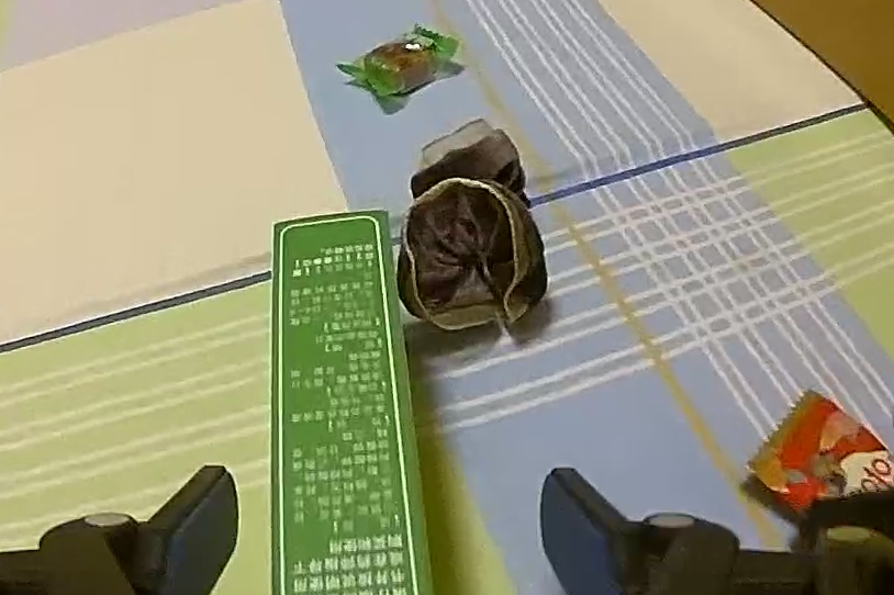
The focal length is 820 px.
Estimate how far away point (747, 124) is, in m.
0.311
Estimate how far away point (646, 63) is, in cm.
33.7
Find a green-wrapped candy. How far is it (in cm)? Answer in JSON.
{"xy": [401, 65], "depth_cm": 32.2}
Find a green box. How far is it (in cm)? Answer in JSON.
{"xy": [350, 422], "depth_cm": 17.1}
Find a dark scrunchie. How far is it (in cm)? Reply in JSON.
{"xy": [469, 237], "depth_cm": 22.4}
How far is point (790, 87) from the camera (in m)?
0.325
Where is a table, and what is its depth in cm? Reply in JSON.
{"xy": [82, 202], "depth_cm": 30.2}
